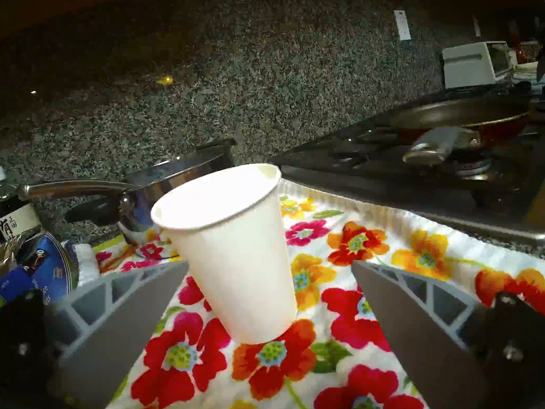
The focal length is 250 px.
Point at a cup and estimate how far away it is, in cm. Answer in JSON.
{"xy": [235, 253], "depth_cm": 13.2}
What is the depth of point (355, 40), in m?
0.73
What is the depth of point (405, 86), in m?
0.88
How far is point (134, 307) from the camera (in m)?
0.08
